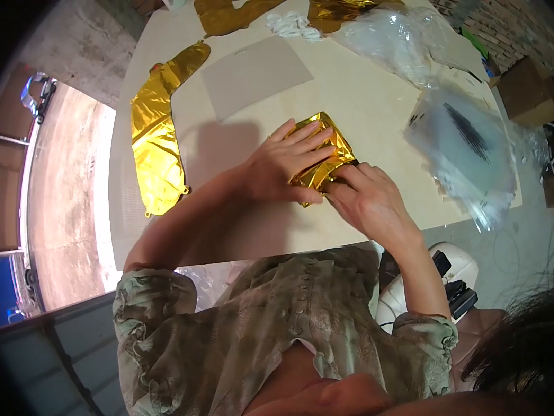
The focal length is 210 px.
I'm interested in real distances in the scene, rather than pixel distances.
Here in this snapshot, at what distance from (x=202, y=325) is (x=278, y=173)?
9.20 inches

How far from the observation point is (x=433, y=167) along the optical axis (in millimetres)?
287

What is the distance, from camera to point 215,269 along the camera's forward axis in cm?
126.4

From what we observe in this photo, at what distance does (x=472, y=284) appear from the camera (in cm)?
52.6

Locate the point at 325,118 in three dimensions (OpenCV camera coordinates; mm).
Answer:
(76, -149, 325)

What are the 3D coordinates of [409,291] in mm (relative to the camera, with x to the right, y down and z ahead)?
(210, 132, 275)

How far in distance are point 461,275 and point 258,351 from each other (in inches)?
30.50

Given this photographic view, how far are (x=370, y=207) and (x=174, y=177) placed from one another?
1.109 feet

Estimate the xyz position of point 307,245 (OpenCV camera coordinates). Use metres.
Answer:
(0.047, 0.059, 0.329)

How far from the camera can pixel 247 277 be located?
42.0 centimetres

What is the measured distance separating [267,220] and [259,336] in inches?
6.70

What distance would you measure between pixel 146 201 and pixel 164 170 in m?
0.079

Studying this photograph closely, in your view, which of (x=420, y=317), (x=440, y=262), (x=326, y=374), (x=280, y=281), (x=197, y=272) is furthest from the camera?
(x=197, y=272)

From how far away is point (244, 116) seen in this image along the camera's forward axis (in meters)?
0.359

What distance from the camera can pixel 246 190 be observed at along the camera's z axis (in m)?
0.287

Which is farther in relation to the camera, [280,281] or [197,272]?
[197,272]

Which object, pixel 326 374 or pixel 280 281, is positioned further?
pixel 280 281

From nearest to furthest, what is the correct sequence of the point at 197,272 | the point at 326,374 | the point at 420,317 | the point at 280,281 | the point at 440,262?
the point at 326,374
the point at 420,317
the point at 280,281
the point at 440,262
the point at 197,272

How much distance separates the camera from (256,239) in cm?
32.9

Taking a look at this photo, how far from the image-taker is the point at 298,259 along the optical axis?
0.484m

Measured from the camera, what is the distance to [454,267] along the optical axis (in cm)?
54.3

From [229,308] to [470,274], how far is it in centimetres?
83.8

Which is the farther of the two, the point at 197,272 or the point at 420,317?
the point at 197,272
